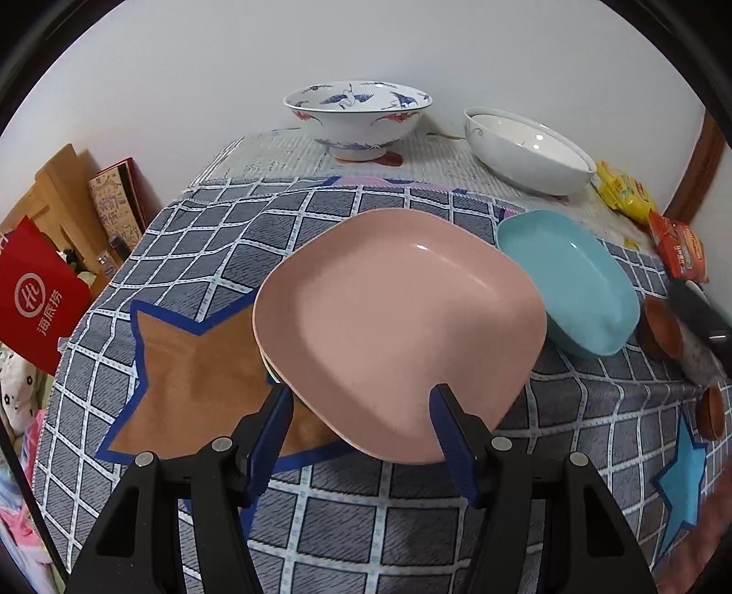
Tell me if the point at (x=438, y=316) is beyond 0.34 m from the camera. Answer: No.
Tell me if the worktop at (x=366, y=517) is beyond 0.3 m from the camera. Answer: No.
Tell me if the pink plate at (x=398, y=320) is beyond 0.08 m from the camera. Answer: Yes.
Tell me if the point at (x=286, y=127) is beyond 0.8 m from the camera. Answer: No.
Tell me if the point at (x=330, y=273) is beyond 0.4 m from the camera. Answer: No.
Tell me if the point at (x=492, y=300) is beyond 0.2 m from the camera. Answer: No.
